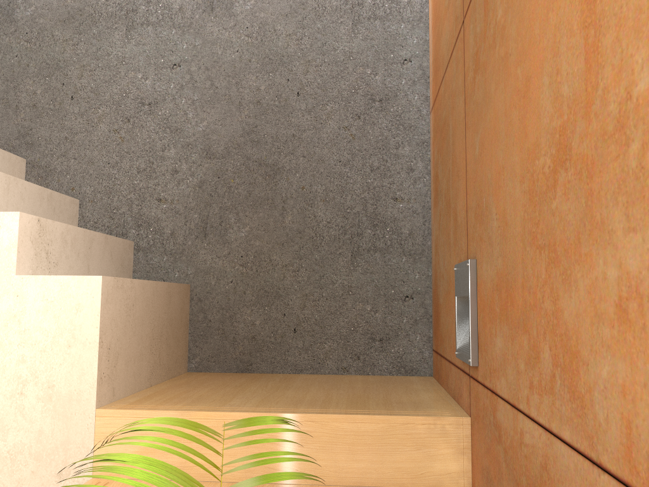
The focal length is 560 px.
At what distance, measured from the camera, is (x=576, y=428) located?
2.41 ft

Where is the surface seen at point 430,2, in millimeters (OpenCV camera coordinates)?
(443, -1005, 2343)

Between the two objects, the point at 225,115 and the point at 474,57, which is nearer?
the point at 474,57

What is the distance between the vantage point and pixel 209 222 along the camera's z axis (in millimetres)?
2373

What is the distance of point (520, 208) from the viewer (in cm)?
100

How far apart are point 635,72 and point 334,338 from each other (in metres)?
1.82

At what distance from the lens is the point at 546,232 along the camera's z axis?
0.85m

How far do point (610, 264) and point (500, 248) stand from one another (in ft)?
1.68

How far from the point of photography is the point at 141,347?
1831 mm

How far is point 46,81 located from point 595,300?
8.25 feet

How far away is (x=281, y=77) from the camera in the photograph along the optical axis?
2415mm

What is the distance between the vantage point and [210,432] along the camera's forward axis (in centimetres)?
56

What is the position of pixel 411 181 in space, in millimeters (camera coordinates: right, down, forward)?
(359, -259, 2331)

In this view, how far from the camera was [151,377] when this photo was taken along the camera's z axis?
1.92 meters

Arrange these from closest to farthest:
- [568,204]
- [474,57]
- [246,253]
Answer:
1. [568,204]
2. [474,57]
3. [246,253]

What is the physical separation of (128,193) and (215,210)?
0.39 metres

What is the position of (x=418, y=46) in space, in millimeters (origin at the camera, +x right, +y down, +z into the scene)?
(400, -836, 2388)

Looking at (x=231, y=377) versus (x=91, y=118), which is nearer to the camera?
(x=231, y=377)

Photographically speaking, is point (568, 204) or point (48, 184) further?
point (48, 184)

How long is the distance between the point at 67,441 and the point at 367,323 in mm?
1178

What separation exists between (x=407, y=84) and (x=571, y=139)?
171 cm

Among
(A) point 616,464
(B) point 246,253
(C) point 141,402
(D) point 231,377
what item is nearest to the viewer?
(A) point 616,464

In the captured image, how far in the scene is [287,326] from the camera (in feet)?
7.57
